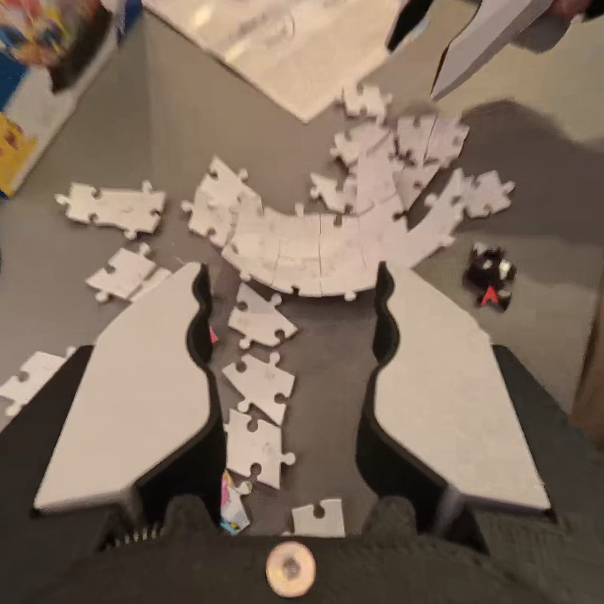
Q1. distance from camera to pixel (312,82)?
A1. 284 mm

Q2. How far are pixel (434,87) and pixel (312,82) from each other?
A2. 103 mm

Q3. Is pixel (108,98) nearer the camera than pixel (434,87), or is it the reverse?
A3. Pixel (434,87)

